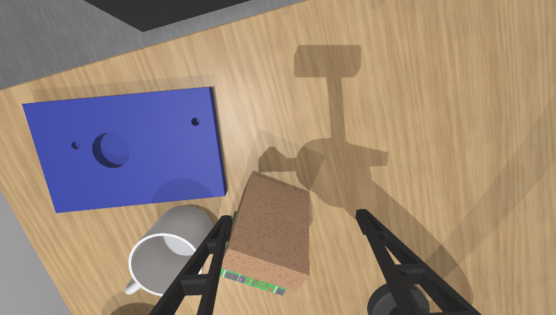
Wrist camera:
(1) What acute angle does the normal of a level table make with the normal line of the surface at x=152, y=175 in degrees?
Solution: 0
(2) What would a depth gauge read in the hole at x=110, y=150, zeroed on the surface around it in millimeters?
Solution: 15
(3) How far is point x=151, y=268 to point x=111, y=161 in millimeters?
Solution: 143
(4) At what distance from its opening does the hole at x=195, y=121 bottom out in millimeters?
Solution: 17
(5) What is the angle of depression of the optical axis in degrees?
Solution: 77
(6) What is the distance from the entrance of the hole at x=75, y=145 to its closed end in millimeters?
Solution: 6
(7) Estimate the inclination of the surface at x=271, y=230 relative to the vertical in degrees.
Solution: 22
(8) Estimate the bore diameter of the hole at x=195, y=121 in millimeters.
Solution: 10
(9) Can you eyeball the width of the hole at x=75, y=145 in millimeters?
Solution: 10
